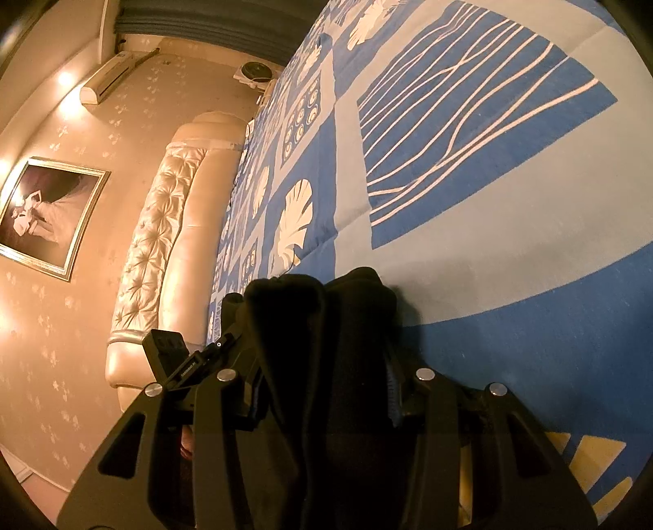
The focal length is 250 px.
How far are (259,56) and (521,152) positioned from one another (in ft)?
10.349

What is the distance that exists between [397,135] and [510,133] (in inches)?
3.12

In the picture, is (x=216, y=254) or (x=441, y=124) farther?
(x=216, y=254)

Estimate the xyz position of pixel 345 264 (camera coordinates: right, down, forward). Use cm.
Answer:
(1.3, 0.0, 16.4)

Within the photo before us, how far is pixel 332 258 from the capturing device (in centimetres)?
18.0

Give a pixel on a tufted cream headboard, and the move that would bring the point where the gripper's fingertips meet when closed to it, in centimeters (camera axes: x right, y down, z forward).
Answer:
(163, 244), offset (-89.3, -14.5, 103.9)

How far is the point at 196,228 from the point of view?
1232 mm

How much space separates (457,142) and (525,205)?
0.048 metres

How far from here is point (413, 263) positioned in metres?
0.113

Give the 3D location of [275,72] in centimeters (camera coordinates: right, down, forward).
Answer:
(-54.7, -206.2, 209.4)

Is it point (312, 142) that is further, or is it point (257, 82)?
point (257, 82)

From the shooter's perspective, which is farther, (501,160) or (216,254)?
(216,254)

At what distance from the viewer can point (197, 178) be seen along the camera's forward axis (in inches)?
52.53

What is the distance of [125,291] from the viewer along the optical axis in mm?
1036

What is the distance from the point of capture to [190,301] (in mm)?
1092

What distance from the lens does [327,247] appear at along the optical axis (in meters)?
0.193

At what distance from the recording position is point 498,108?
7.4 centimetres

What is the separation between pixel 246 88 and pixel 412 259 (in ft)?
9.212
